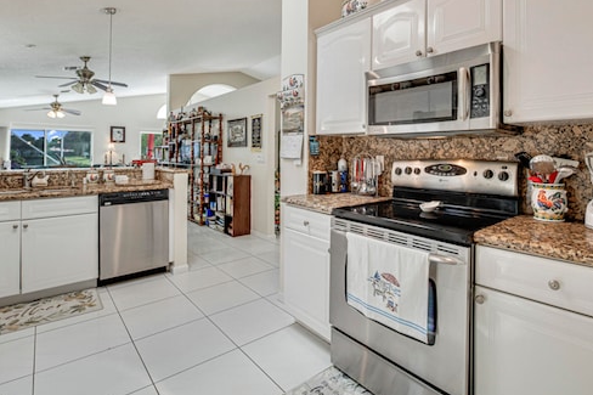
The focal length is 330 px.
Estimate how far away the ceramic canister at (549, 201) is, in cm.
155.2
